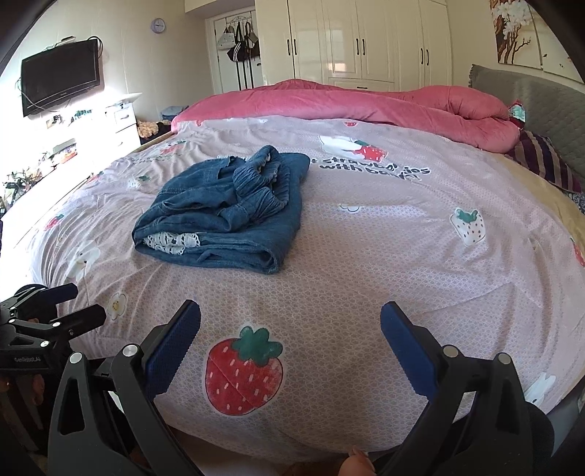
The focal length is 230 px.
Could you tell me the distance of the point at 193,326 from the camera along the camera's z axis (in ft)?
0.324

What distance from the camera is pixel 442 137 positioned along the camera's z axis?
0.511m

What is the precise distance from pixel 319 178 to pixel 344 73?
102.85 inches

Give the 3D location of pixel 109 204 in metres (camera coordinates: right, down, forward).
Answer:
(-0.374, -0.076, 0.346)

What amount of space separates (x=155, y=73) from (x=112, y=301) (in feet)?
9.088

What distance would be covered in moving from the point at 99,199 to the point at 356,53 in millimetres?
2802

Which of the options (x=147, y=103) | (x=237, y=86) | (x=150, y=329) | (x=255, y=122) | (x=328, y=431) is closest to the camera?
(x=328, y=431)

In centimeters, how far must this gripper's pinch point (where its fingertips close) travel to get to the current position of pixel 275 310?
3.7

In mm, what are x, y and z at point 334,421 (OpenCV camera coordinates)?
(26, 108, 100)

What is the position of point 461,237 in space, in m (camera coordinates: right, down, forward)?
(0.184, -0.004, 0.190)

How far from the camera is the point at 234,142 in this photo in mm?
540

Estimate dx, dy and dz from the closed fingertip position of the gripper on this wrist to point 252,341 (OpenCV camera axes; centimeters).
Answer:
(-2.8, 3.4, 1.6)

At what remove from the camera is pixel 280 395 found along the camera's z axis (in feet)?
0.386

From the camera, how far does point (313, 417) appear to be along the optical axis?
10.4 cm

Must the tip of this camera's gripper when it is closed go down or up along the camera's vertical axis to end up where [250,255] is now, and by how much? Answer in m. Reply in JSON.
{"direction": "up", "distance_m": 0.025}

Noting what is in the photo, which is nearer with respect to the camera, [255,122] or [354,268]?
[354,268]

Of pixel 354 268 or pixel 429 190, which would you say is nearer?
pixel 354 268

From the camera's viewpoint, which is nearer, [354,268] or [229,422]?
[229,422]

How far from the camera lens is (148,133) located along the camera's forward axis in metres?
1.450

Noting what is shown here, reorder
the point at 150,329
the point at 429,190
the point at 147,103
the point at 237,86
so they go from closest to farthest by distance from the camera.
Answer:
the point at 150,329, the point at 429,190, the point at 147,103, the point at 237,86

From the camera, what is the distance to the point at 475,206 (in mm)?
236

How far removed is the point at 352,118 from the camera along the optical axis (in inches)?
25.66

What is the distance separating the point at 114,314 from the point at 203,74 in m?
3.645

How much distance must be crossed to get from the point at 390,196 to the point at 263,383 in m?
0.262

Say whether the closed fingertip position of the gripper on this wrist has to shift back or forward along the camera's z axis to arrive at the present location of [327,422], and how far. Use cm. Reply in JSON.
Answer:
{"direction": "back", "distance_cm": 2.9}

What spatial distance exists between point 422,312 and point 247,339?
0.130 meters

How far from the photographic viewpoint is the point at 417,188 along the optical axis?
0.288 m
